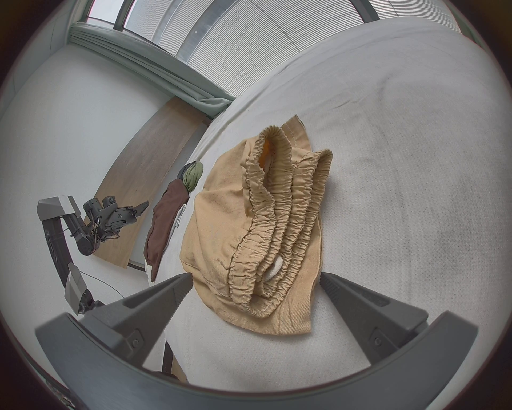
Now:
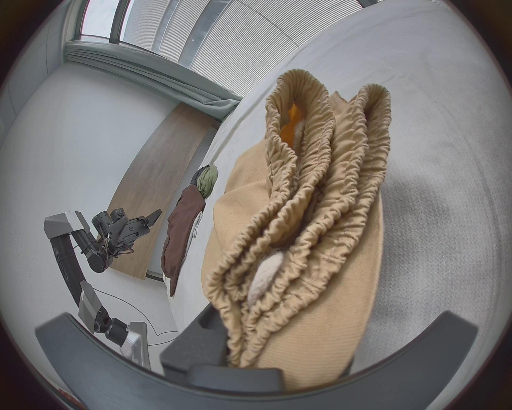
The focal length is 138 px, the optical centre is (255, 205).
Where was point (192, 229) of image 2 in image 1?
[176, 219]
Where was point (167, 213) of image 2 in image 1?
[152, 204]
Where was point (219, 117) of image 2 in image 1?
[210, 115]
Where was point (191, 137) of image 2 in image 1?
[181, 131]
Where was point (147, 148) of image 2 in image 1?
[137, 139]
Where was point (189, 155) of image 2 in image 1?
[178, 149]
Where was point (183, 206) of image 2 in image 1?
[169, 198]
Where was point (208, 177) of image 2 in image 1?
[194, 172]
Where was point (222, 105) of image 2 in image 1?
[215, 103]
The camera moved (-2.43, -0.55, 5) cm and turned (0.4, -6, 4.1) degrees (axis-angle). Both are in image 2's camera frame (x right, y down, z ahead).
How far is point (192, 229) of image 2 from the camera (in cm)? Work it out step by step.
Match in image 1: (176, 219)
Lens distortion: too large to triangulate
Depth ≈ 41.9 cm
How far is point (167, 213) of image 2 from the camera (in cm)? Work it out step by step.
Match in image 1: (152, 204)
Lens distortion: too large to triangulate
Depth ≈ 85.1 cm
